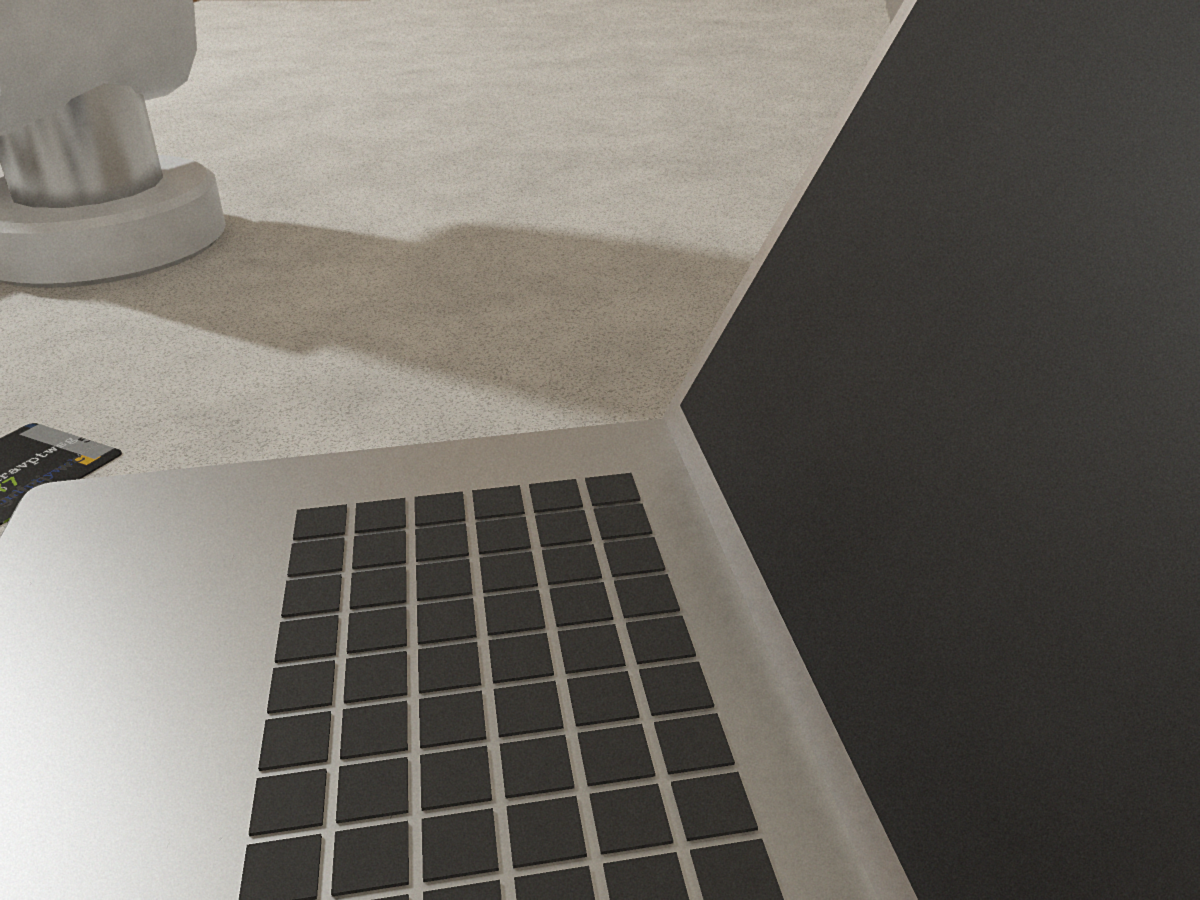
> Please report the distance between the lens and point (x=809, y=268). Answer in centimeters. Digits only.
32.8
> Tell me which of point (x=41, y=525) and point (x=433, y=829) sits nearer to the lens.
point (x=433, y=829)
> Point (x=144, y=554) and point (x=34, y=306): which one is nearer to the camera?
point (x=144, y=554)
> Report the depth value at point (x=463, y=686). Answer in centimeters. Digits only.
27.2
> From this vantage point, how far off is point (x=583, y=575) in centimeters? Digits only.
31.0
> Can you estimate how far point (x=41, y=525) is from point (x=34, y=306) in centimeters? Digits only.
23.8
